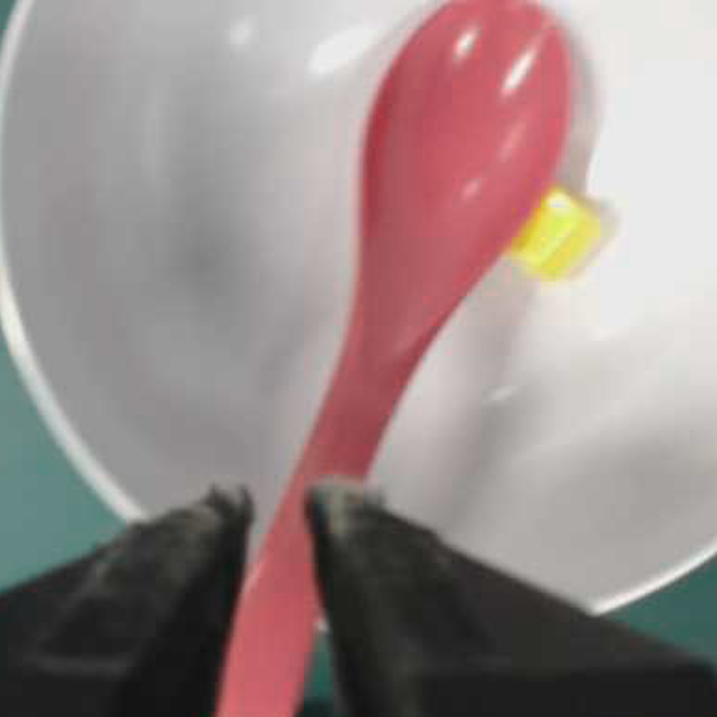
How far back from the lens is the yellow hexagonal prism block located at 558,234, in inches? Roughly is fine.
I'd say 9 in.
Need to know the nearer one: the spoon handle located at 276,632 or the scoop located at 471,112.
The spoon handle, it seems.
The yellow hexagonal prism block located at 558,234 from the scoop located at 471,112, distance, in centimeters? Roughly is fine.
That's roughly 3 cm.
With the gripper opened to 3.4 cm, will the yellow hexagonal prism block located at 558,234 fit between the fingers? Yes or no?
yes
